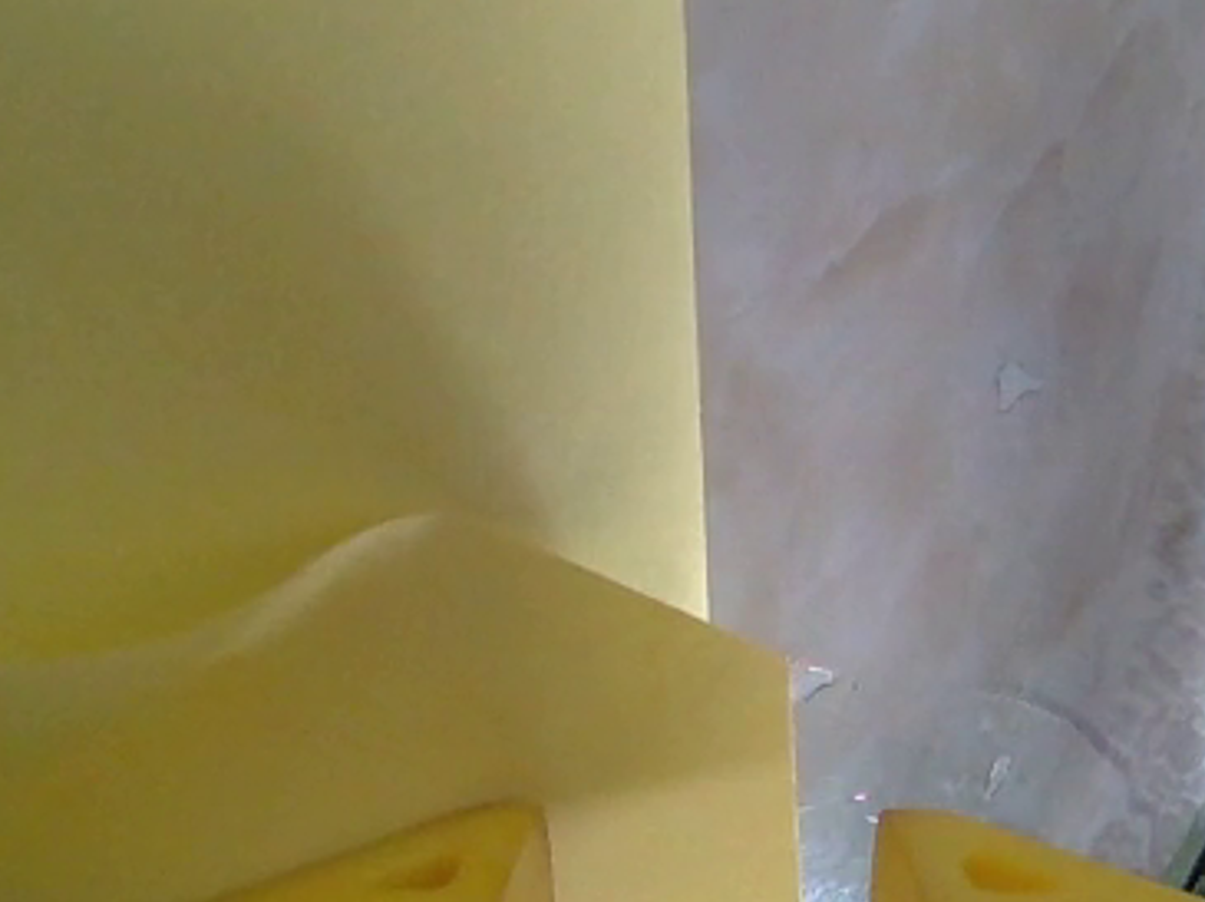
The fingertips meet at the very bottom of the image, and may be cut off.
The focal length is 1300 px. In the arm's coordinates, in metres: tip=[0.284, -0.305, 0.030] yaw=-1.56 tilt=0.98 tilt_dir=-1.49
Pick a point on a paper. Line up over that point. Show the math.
Paper: at (150, 236)
Where the gripper would land: (634, 835)
Gap right in the image ≈ -0.025 m
Gap up in the image ≈ 0.050 m
Image right, in the arm's axes = (cos(yaw), sin(yaw)) = (cos(-1.56), sin(-1.56)) = (0.011, -1.000)
Image up, in the arm's axes = (-sin(yaw), cos(yaw)) = (1.000, 0.011)
Move = gap right × image right + gap up × image up = -0.025 × (0.011, -1.000) + 0.050 × (1.000, 0.011) = (0.050, 0.026) m
Goal = tip + move = (0.284, -0.305) + (0.050, 0.026) = (0.334, -0.279) m
Distance to move = √(0.050² + 0.026²) = 0.056 m
Lined up to begin with (within 0.02 m)? 0.056 ≥ 0.02, so no
